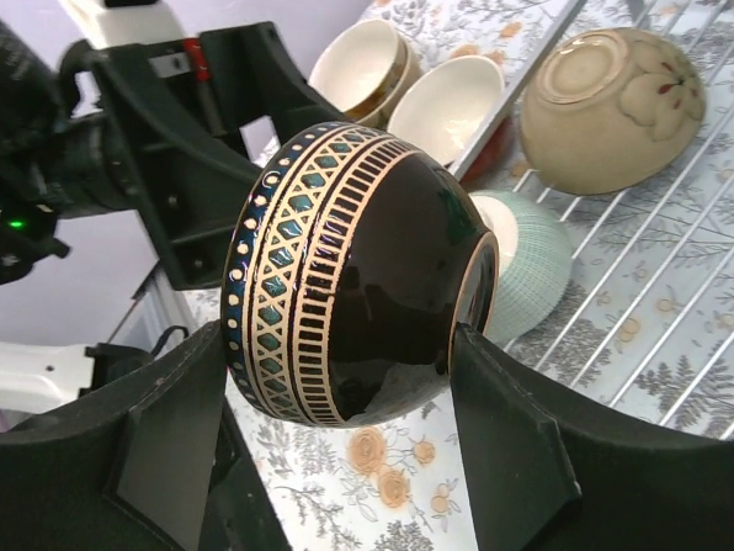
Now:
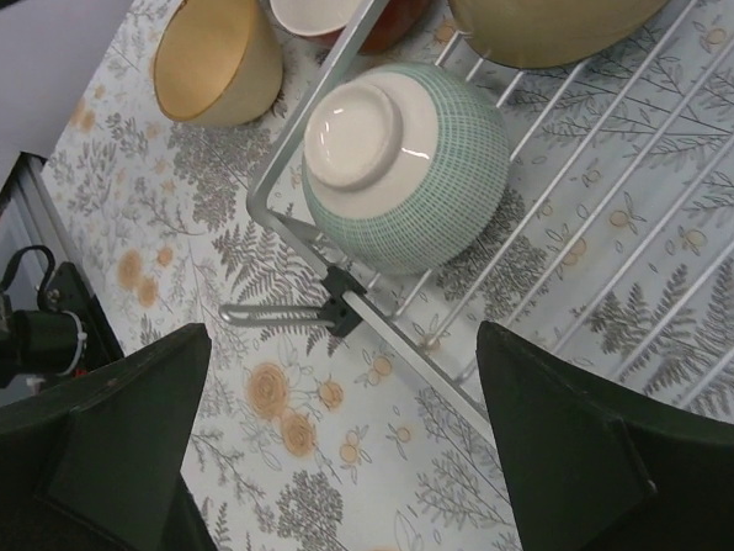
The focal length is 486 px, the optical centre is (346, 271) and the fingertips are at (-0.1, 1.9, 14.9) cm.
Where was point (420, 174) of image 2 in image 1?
[506, 264]
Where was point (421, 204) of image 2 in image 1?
[507, 285]
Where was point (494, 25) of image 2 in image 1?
[556, 167]
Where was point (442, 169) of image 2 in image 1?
[522, 260]
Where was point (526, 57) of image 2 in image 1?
[581, 187]
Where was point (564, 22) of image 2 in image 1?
[606, 165]
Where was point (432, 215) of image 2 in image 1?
[515, 293]
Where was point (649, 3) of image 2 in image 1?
[670, 151]
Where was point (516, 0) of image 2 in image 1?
[572, 150]
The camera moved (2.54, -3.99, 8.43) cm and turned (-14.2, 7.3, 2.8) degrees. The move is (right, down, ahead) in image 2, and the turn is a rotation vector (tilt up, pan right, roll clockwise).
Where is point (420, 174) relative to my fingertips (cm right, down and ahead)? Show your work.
Match in image 1: (506, 264)
Lens distortion: small
Corrected for the turn = (506, 264) rotated by (14.2, -7.3, -2.8) degrees = (441, 136)
Shift in y = 136 - 174 = -38 px
Pixels from centre = 136 - 271 = -135 px
Depth = (focal length * move down - pixels from centre * move ahead) / shift = (486 * (-3.99) - (-135) * 8.43) / (-38) = (-1939.14 - (-1138.05)) / (-38) = -801.09 / (-38) = 21.1 cm
Right of the camera = (x - centre x) * depth / focal length = (420 - 346) * 21.1 / 486 = 3.2 cm
Down from the camera = (y - centre y) * depth / focal length = (174 - 271) * 21.1 / 486 = -4.2 cm
Offset = (right, down, depth) - fingertips = (3.2, -4.2, 21.1) - (-0.1, 1.9, 14.9) = (3.3, -6.1, 6.2) cm
If I closed now, would that point be between the fingertips? no
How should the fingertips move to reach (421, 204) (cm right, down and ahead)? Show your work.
Match in image 1: (507, 285)
Lens distortion: small
Corrected for the turn = (507, 285) rotated by (14.2, -7.3, -2.8) degrees = (441, 158)
Shift in y = 158 - 204 = -46 px
Pixels from centre = 158 - 271 = -113 px
Depth = (focal length * move down - pixels from centre * move ahead) / shift = (486 * (-3.99) - (-113) * 8.43) / (-46) = (-1939.14 - (-952.59)) / (-46) = -986.55 / (-46) = 21.4 cm
Right of the camera = (x - centre x) * depth / focal length = (421 - 346) * 21.4 / 486 = 3.3 cm
Down from the camera = (y - centre y) * depth / focal length = (204 - 271) * 21.4 / 486 = -3.0 cm
Offset = (right, down, depth) - fingertips = (3.3, -3.0, 21.4) - (-0.1, 1.9, 14.9) = (3.4, -4.9, 6.5) cm
If I closed now, would that point be between the fingertips? no
